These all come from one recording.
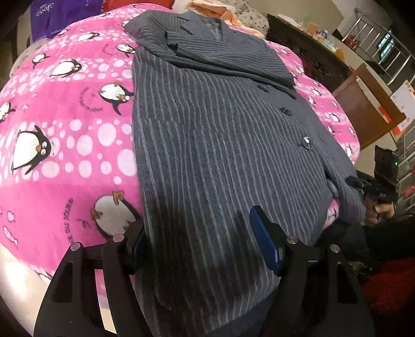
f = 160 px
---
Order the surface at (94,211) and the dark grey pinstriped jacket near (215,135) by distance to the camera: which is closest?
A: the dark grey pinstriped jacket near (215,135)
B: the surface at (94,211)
B
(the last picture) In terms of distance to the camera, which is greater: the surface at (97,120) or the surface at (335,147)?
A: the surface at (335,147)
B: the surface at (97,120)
A
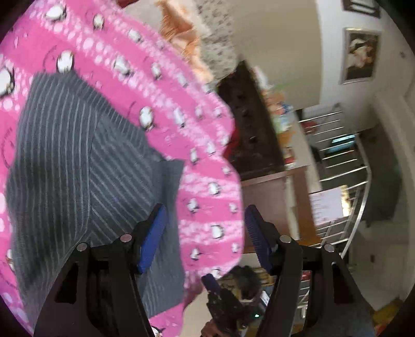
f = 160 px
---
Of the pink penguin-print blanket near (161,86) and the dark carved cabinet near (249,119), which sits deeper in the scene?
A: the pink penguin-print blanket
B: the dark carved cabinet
B
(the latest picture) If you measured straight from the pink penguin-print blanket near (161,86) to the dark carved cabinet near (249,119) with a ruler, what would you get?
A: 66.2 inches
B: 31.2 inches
B
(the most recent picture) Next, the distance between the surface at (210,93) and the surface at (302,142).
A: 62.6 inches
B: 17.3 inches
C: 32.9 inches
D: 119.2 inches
A
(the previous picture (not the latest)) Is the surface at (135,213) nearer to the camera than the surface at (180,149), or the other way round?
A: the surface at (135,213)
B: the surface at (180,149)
A
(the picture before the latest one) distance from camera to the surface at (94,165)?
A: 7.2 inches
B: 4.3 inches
B
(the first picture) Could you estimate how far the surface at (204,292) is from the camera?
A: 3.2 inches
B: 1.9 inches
A
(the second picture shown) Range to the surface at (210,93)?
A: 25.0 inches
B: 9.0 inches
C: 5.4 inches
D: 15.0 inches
A
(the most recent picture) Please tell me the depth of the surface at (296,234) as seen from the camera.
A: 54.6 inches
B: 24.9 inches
B
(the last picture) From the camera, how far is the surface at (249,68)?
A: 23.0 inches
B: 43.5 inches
B
